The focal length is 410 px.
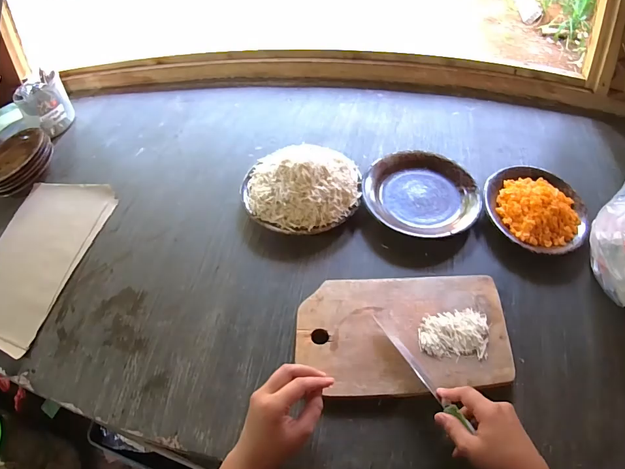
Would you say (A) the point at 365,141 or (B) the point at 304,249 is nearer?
(B) the point at 304,249

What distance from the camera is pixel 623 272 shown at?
0.45 meters

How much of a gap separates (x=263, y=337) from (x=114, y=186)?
0.45m

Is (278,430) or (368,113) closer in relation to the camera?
(278,430)

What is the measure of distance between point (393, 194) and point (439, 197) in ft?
0.25

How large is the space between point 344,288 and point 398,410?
17.3 cm

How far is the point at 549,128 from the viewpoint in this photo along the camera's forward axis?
759mm

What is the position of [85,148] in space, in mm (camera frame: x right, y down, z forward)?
(-531, -196, 820)

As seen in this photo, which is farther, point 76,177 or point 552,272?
point 76,177

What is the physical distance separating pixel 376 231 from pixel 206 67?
653 mm

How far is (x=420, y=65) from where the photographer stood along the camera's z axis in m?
0.85

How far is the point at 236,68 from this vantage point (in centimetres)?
93.5

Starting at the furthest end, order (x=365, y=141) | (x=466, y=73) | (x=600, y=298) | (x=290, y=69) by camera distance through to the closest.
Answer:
(x=290, y=69) > (x=466, y=73) > (x=365, y=141) > (x=600, y=298)

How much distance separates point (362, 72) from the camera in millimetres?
888

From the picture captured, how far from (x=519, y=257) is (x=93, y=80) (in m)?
1.17

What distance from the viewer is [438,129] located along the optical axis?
750 millimetres

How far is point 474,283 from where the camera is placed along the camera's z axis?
1.680 ft

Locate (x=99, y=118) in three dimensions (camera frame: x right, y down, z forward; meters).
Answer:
(-0.546, -0.293, 0.902)

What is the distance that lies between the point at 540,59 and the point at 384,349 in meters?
3.65

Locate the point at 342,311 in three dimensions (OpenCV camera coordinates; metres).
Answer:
(0.038, 0.098, 0.506)

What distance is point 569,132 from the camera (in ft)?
2.46

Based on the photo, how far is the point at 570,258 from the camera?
0.54 m

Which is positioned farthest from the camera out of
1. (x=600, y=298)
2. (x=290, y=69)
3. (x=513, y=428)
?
(x=290, y=69)
